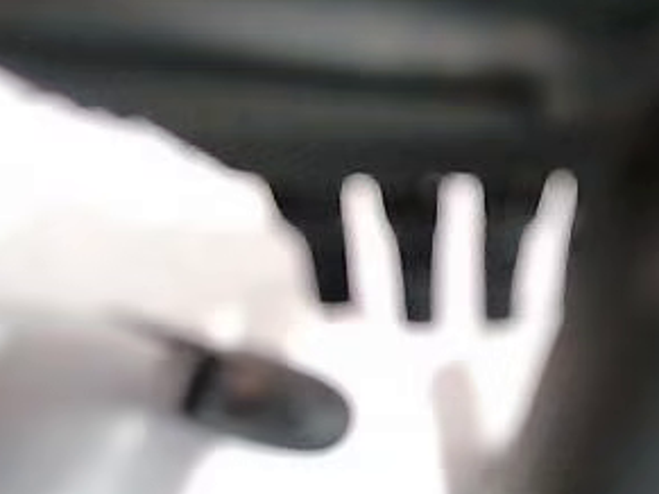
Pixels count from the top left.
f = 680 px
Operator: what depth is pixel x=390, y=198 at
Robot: Close to 144 mm.
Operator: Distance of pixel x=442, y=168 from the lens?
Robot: The depth is 66 mm.
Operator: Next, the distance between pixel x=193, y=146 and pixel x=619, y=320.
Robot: Close to 43 mm.
